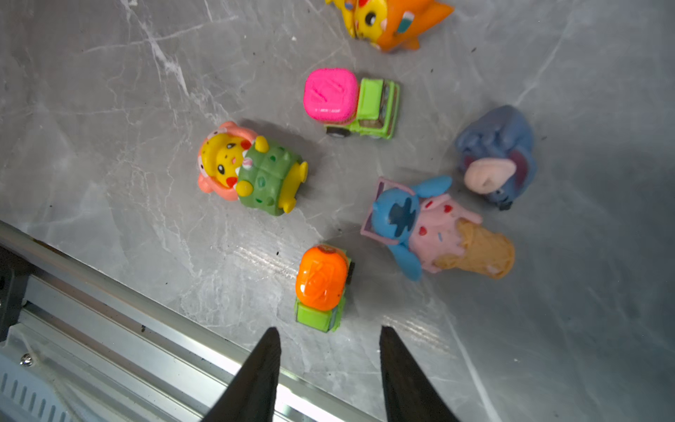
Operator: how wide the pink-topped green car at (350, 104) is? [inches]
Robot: 1.3 in
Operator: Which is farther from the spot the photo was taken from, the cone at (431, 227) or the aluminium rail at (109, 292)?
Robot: the aluminium rail
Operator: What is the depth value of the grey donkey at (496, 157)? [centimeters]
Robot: 11.7 cm
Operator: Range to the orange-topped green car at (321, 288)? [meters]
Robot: 0.123 m
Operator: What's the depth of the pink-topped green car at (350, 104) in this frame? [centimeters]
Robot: 12.3 cm
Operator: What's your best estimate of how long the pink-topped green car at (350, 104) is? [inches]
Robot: 2.1 in
